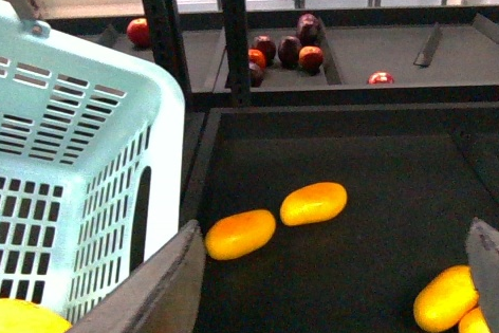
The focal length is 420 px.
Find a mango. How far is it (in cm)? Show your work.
Position in the image: (316, 203)
Endpoints: (280, 210), (347, 196)
Apparent size = √((347 − 280)² + (210 − 196)²) = 68 px
Real size ≈ 11.6 cm
Depth = focal length × real size ÷ apparent size = 420 × 11.6 ÷ 68 = 71.6 cm
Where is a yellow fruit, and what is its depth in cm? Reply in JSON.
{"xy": [3, 332], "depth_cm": 32.6}
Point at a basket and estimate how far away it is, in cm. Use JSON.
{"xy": [70, 124], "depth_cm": 40.5}
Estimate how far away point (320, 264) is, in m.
0.633
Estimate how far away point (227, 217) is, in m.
0.656
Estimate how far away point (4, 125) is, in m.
0.392
